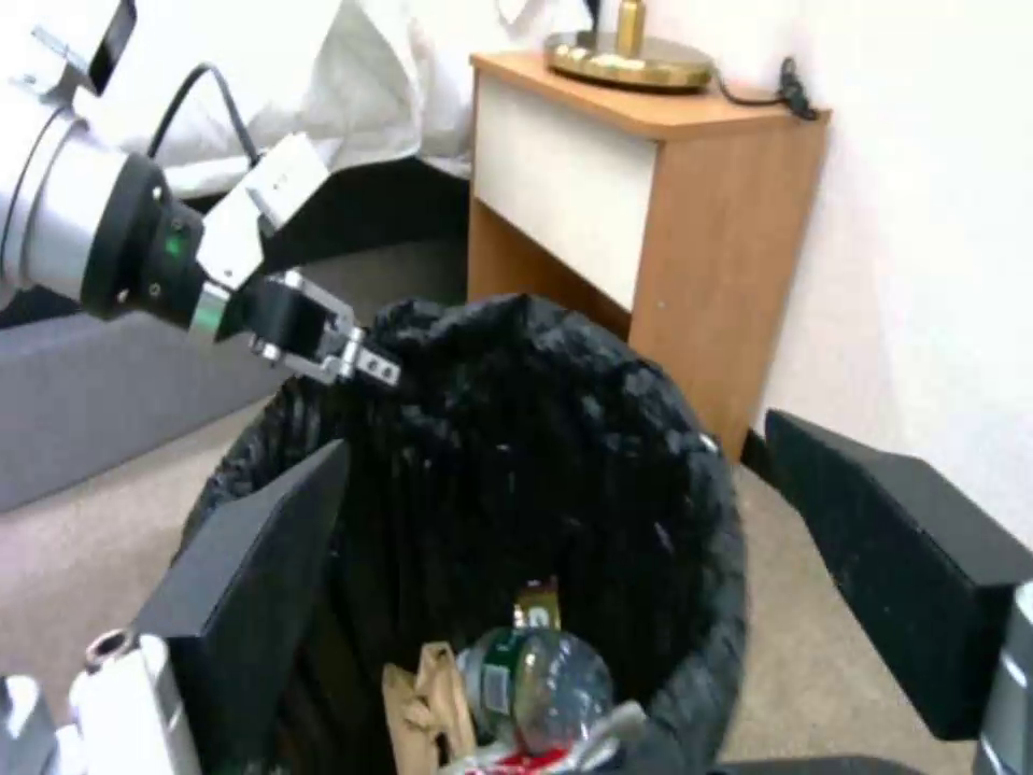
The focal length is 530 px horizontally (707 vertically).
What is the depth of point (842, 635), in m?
0.67
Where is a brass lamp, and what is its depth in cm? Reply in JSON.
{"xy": [622, 57], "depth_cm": 63.9}
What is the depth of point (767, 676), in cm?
62.7
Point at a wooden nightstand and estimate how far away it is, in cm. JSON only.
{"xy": [647, 211], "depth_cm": 56.3}
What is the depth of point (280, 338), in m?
0.29
